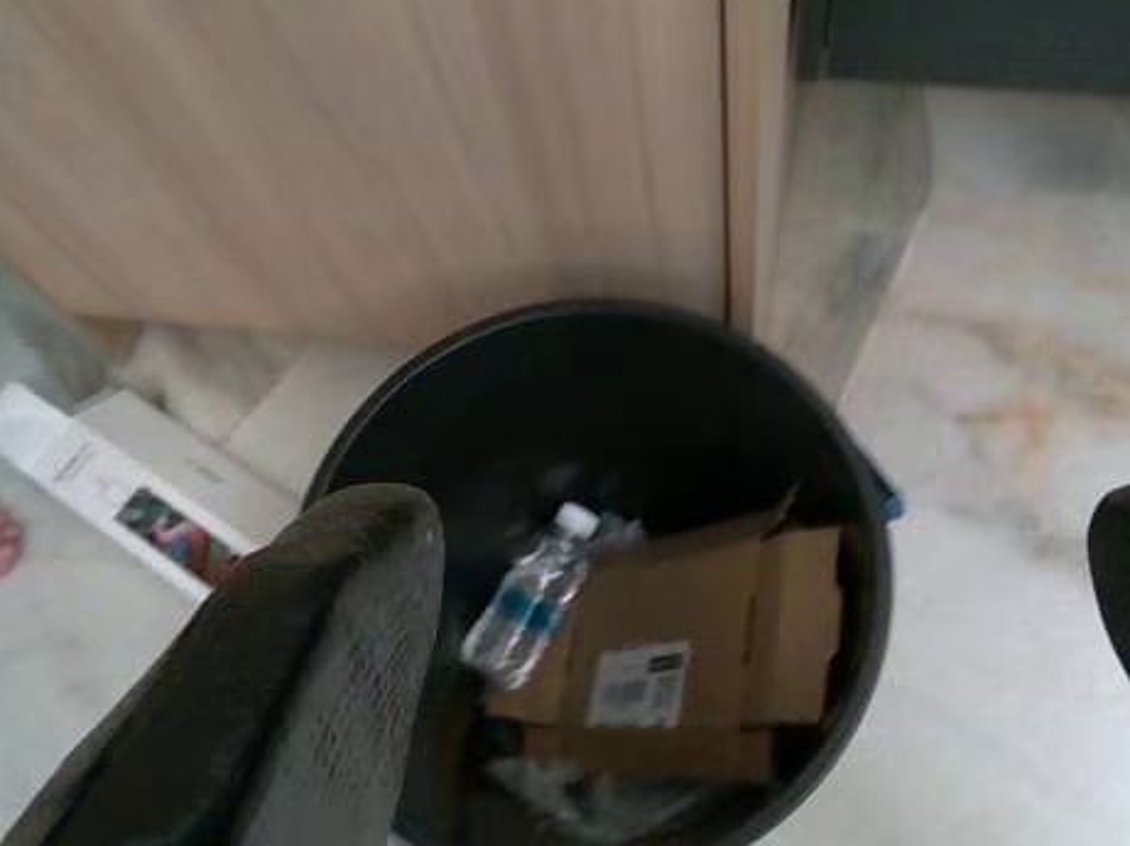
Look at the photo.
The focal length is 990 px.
real length of the small bottle near 511,636? 13.1 cm
how wide would u say the small bottle near 511,636 is 4.9 cm
Can you tell me which is farther away, the box near 697,643 or the small bottle near 511,636? the small bottle
How far is the box near 697,643 to the small bottle near 511,636? 15.8 cm
